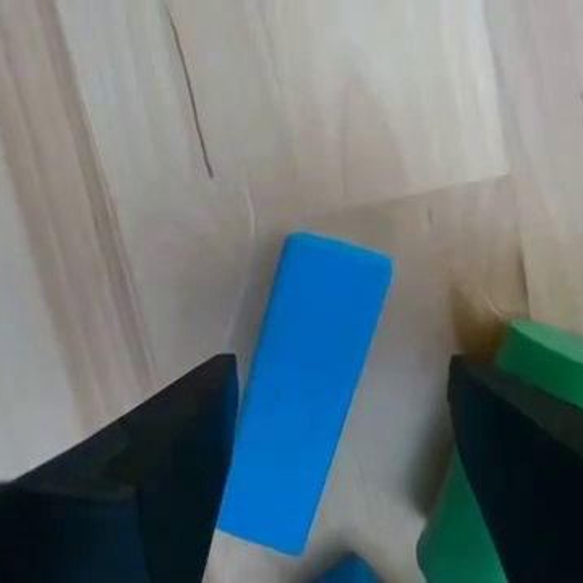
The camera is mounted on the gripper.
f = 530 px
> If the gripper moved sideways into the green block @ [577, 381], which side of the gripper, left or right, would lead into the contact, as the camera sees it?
right
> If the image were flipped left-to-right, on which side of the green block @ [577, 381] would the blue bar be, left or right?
right
